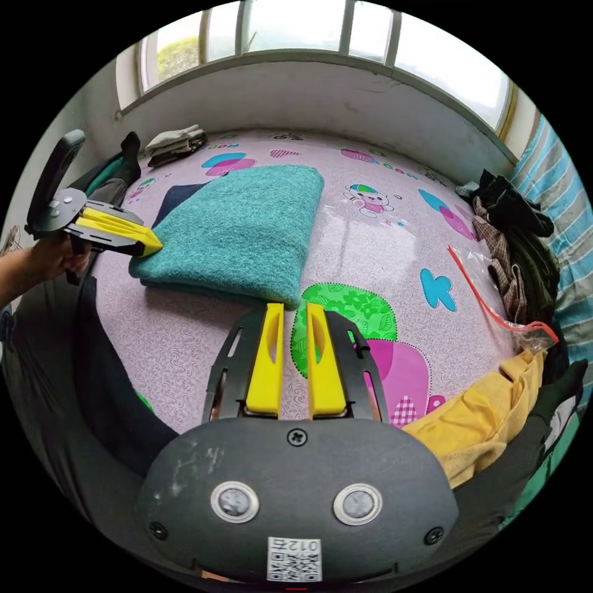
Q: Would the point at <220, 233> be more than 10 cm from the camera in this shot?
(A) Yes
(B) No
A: A
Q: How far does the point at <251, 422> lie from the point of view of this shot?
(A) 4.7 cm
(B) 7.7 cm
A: A
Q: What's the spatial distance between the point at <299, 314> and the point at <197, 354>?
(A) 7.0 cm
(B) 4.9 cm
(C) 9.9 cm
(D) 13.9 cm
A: D
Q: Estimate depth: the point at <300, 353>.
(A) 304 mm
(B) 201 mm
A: B
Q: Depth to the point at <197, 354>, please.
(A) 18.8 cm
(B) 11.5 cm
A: A
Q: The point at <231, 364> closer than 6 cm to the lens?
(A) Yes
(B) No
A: B
